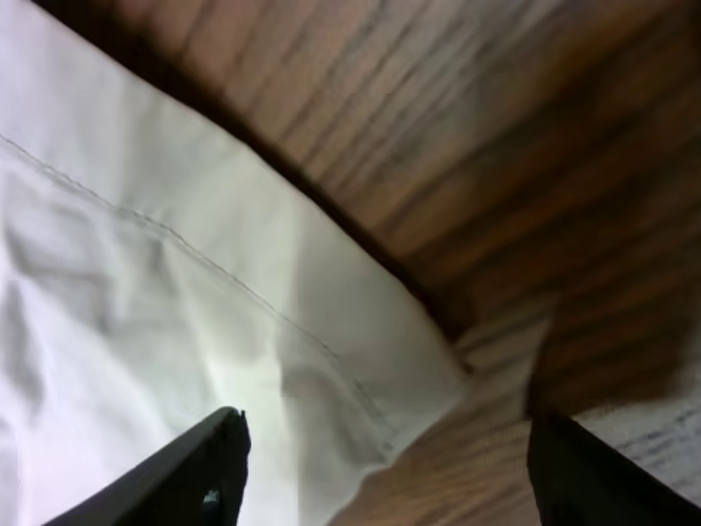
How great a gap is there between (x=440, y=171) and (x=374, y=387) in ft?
0.18

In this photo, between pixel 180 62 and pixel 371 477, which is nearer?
pixel 180 62

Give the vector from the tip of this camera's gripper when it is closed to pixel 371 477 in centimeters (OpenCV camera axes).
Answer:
(-0.1, 2.4, 3.5)

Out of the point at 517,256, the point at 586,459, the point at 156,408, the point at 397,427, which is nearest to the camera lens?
the point at 586,459

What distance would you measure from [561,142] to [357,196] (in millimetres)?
40

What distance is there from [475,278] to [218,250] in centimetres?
6.1

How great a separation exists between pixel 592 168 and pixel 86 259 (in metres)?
0.12

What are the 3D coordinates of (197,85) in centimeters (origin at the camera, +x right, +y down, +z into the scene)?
(-3.2, -3.8, 10.3)

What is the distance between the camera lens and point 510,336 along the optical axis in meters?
0.10

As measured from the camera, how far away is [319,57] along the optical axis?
0.09m

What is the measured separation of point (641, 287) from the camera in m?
0.08

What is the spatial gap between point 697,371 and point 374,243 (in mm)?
66

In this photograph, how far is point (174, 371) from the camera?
0.445ft

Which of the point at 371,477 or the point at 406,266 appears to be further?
the point at 371,477

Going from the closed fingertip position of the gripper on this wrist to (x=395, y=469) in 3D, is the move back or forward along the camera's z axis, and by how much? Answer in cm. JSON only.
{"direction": "forward", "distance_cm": 3.0}

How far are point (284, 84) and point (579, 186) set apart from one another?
0.194ft

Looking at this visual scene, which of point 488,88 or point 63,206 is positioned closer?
point 488,88

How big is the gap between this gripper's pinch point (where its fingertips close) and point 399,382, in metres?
0.02

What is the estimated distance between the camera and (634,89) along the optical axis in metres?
0.07

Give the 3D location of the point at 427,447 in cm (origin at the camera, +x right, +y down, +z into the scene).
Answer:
(1.9, 4.6, 11.7)

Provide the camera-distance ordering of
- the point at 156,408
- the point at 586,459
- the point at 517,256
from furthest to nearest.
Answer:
the point at 156,408, the point at 517,256, the point at 586,459

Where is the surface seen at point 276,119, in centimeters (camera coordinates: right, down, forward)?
(-1.5, -2.9, 9.8)

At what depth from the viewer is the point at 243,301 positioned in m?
0.12

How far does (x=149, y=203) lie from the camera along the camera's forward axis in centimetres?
11.6

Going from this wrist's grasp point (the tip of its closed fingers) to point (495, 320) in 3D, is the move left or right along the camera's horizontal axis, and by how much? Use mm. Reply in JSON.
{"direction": "right", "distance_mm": 23}

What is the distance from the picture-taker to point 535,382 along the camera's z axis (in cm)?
9.7

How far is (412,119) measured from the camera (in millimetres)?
87
